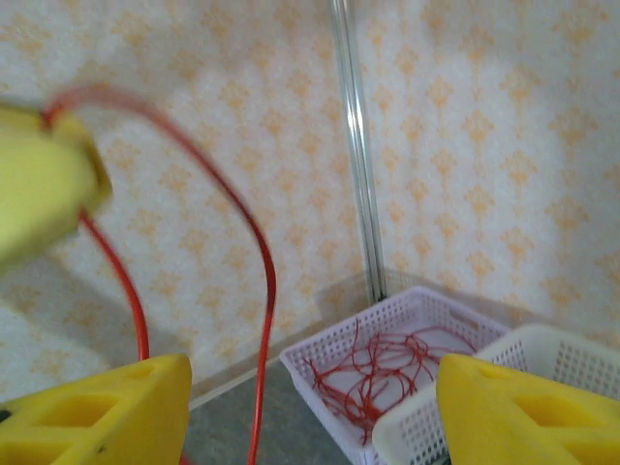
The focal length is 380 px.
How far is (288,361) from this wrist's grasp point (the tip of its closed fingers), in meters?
0.589

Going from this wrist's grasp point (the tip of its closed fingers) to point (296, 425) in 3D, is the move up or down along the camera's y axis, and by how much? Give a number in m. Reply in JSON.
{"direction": "down", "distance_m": 0.289}

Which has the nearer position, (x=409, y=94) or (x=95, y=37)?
(x=95, y=37)

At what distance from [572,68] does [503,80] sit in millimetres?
93

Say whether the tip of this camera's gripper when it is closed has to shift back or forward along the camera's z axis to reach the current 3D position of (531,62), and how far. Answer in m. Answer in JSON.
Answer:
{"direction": "forward", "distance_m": 0.413}

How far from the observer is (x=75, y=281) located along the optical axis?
0.630 metres

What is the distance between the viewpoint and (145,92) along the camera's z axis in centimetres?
62.5

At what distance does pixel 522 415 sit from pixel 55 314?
2.428ft

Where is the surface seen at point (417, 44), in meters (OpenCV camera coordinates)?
(0.179, -0.322, 0.653)

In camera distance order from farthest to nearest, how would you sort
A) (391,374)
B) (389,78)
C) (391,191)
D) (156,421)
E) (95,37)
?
(391,191), (389,78), (391,374), (95,37), (156,421)

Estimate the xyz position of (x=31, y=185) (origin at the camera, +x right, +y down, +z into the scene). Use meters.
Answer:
(-0.071, -0.011, 0.094)

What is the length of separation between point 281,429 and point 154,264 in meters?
0.363

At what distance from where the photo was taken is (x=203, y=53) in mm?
657

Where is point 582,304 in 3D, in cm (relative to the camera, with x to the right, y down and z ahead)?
(39.6, 11.1, 55.2)

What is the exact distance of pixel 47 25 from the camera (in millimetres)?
542

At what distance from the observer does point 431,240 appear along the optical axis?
0.779 metres

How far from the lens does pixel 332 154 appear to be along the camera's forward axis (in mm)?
838

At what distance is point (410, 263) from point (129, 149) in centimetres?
61.2

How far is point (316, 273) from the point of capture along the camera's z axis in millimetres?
888

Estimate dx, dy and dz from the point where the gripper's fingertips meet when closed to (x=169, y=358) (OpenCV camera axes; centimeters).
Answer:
(-3.3, -0.6, -0.9)

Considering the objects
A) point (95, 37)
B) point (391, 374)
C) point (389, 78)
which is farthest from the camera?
point (389, 78)

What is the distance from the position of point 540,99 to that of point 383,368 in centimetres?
50.7

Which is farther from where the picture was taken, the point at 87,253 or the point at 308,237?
the point at 308,237

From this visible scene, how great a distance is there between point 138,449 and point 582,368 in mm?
654

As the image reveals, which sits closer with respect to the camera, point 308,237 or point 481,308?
point 481,308

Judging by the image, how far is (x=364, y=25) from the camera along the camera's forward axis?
2.425ft

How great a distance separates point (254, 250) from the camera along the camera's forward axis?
0.791 metres
